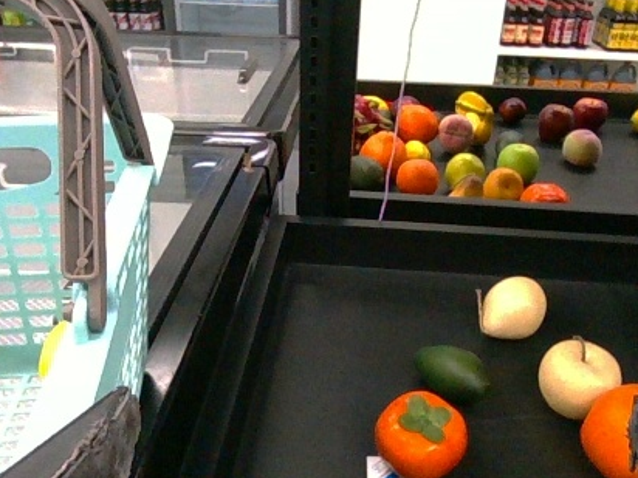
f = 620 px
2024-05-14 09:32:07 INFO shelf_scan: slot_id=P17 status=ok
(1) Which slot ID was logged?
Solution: Slot P17
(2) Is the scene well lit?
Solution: Yes, the scene is brightly lit and the fruits are easy to see.
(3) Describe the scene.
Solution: This looks like a grocery store display with black shelves holding various fruits. A light teal basket with a brown handle is on the left, and a few fruits sit spread out on the nearest shelf. More fruit is piled up behind, with bottles on shelves in the background.
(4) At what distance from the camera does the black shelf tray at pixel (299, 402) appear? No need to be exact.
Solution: 68 cm
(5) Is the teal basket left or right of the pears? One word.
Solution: Left
